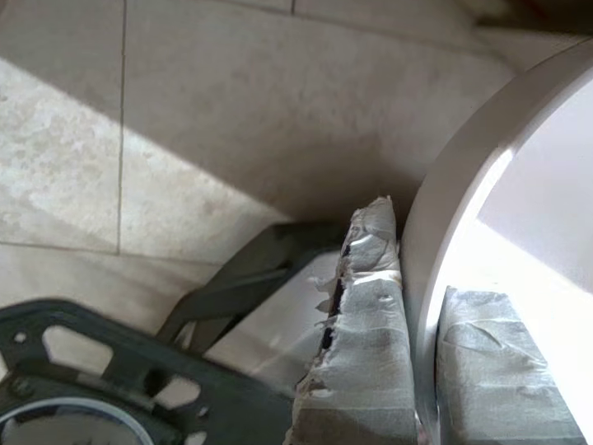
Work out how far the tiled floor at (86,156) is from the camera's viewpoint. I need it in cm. Roughly 69.6 centimetres from the viewpoint.
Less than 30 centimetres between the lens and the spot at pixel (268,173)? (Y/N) N
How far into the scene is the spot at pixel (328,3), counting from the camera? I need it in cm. About 64.3 centimetres.
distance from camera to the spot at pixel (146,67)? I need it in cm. Roughly 66.2 centimetres.
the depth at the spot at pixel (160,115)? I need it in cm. Depth: 68.3 centimetres.
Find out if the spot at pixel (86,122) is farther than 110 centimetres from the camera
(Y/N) N
